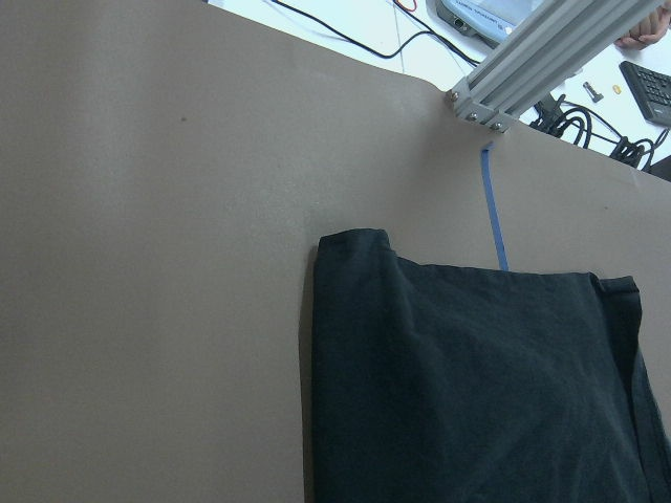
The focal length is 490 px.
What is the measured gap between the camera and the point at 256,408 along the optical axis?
0.906ft

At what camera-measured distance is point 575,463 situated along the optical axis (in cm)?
35.3

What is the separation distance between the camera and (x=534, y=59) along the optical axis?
407 millimetres

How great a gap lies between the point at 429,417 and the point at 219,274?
0.510 ft

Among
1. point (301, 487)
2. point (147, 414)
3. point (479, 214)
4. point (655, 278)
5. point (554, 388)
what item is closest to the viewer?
point (147, 414)

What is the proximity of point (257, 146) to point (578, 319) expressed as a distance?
316 mm

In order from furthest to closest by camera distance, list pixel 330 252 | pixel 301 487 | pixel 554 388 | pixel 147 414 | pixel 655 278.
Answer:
pixel 655 278 > pixel 554 388 > pixel 330 252 > pixel 301 487 > pixel 147 414

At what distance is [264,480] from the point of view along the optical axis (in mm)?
263

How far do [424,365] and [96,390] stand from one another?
187 millimetres

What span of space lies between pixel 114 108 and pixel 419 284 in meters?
0.24

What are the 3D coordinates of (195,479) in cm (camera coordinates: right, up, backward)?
(-7.1, -11.4, -24.7)

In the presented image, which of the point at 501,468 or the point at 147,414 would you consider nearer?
the point at 147,414

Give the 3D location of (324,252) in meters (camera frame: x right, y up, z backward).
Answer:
(-0.008, 0.002, -0.326)

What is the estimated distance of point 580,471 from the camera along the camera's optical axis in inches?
13.92

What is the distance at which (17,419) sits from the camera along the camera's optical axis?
22.1 cm

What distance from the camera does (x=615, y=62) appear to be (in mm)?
1002

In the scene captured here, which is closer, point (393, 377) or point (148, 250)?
point (148, 250)

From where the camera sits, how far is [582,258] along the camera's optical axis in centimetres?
48.5

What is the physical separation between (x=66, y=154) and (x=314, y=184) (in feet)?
0.52

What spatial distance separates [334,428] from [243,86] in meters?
0.25

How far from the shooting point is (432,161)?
430 millimetres

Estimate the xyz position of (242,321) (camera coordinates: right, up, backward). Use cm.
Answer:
(-5.6, -4.0, -29.2)

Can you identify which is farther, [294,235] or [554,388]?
[554,388]
